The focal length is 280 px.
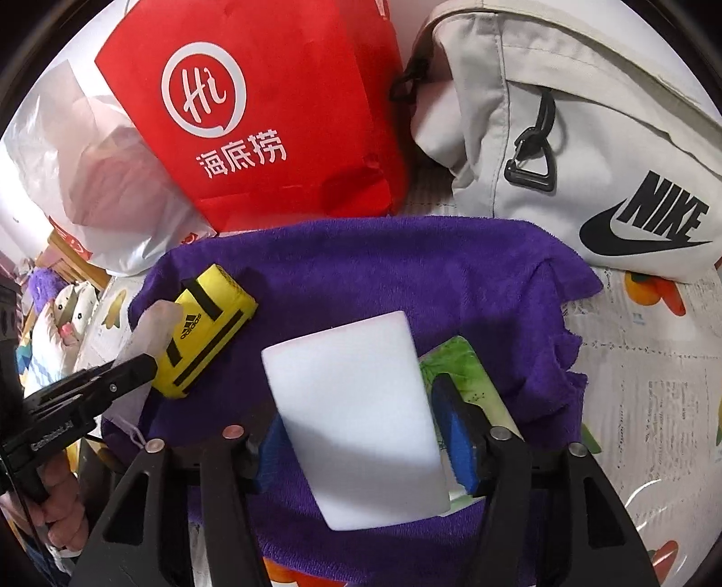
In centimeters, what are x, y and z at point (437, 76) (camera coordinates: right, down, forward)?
(5.1, -16.6, 14.4)

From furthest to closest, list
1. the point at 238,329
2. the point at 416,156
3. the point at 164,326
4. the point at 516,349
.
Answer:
the point at 416,156 > the point at 238,329 > the point at 164,326 > the point at 516,349

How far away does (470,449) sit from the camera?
0.07 metres

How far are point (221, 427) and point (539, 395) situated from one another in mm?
196

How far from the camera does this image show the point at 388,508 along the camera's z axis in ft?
0.28

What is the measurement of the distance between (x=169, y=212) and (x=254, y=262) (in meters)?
0.16

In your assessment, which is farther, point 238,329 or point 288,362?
point 238,329

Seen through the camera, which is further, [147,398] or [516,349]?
[147,398]

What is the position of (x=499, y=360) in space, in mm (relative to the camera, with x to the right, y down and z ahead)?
(74, 30, 141)

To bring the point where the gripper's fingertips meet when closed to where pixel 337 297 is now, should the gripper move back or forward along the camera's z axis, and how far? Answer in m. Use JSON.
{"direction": "forward", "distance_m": 0.064}

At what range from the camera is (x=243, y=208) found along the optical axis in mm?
233

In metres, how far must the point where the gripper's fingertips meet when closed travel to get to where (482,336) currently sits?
0.07

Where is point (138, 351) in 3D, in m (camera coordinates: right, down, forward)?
(-0.157, 0.031, 0.141)

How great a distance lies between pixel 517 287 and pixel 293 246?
157 millimetres

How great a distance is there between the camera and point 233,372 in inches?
7.17

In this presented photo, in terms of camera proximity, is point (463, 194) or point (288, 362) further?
point (463, 194)

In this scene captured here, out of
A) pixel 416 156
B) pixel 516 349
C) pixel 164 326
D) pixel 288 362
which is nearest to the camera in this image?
pixel 288 362

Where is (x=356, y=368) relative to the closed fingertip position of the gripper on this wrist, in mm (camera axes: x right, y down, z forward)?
(-5, -16, -38)

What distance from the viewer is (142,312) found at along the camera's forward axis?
0.20 meters

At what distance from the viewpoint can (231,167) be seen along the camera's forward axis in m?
0.19

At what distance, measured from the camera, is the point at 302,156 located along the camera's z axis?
0.562ft

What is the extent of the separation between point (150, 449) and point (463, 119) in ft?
0.74

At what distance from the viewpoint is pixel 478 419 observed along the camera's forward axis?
8.2 cm

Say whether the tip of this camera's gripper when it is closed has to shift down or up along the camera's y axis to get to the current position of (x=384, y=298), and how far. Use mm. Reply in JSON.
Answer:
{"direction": "up", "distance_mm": 42}

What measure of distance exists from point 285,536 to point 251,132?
26.2cm

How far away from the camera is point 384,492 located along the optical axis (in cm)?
8.6
